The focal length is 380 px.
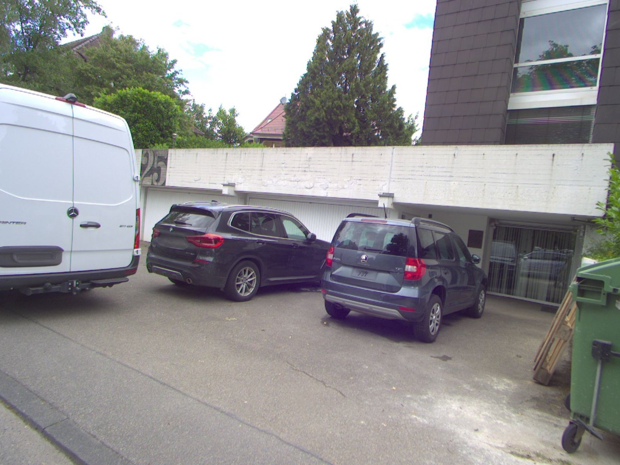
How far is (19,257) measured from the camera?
449cm

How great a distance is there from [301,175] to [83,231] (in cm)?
654

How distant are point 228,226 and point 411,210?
565 centimetres

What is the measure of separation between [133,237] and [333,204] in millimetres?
6237

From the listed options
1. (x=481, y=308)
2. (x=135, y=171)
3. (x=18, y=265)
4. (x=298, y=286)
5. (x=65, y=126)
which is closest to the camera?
(x=18, y=265)

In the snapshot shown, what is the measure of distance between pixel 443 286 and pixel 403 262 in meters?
0.85

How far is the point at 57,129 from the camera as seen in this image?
476 cm

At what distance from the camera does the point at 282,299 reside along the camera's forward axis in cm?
728

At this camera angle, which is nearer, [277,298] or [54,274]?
[54,274]

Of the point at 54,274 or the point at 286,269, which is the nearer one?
the point at 54,274

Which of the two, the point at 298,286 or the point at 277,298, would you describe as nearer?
the point at 277,298

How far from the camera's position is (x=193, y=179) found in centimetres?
1340

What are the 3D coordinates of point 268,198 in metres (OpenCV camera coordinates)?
(-1.30, -1.04, 12.28)

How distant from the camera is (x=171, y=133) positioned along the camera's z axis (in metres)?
16.4

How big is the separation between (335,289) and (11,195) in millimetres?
3972

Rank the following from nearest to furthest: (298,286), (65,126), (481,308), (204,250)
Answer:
1. (65,126)
2. (204,250)
3. (481,308)
4. (298,286)

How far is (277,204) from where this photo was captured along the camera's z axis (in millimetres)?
12062

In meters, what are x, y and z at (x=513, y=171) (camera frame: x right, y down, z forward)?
(4.24, -1.22, 7.74)

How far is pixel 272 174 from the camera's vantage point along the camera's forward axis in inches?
448

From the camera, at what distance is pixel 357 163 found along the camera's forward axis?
386 inches

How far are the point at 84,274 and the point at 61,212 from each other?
78 cm

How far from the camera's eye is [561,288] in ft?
31.4

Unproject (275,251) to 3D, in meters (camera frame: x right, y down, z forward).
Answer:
(-0.64, 0.34, 7.27)
